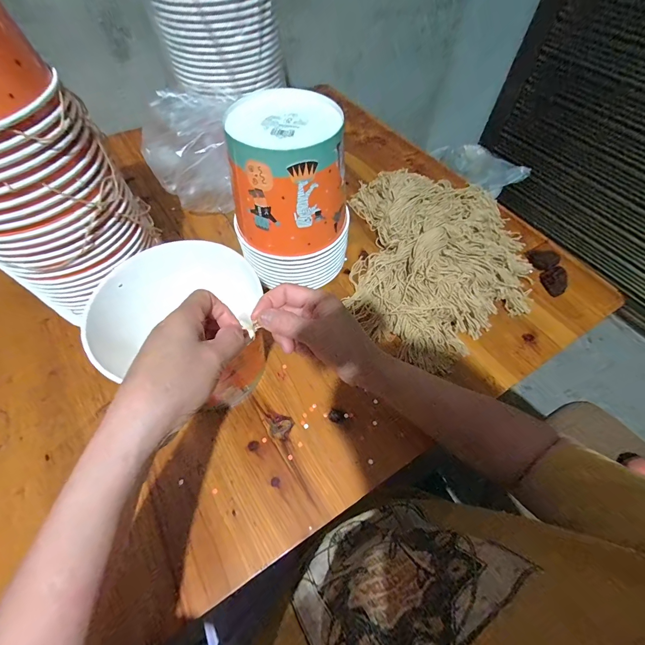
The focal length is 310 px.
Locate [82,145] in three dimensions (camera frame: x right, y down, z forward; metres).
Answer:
(-0.232, -0.171, 0.300)

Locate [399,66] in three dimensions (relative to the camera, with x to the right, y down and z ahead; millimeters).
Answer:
(278, -926, 1122)

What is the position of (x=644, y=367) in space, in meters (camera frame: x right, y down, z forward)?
(1.158, 0.163, 1.115)

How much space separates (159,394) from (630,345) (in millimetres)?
1571

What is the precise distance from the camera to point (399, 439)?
0.362 meters

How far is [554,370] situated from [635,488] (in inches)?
41.79

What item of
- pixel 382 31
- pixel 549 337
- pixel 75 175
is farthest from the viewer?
pixel 382 31

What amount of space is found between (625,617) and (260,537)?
27.5cm

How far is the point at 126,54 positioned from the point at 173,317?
27.41 inches

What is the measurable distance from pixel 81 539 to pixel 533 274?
0.589 m

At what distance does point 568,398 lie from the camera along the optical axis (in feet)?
3.463

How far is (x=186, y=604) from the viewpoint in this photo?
0.941 ft

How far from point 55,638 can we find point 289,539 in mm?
200

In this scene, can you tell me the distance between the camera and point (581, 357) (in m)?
1.127

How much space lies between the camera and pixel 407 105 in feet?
3.995

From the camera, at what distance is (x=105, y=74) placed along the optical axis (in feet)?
1.977

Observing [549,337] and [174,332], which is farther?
[549,337]

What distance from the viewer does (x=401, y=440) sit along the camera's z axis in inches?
14.20

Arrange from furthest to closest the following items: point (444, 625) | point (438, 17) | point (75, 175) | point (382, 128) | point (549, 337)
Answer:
point (438, 17) > point (382, 128) > point (549, 337) > point (75, 175) > point (444, 625)

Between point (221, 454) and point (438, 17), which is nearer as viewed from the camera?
point (221, 454)

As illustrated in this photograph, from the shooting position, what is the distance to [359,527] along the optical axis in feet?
1.182

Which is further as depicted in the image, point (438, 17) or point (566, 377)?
point (566, 377)

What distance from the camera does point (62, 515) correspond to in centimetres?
15.7
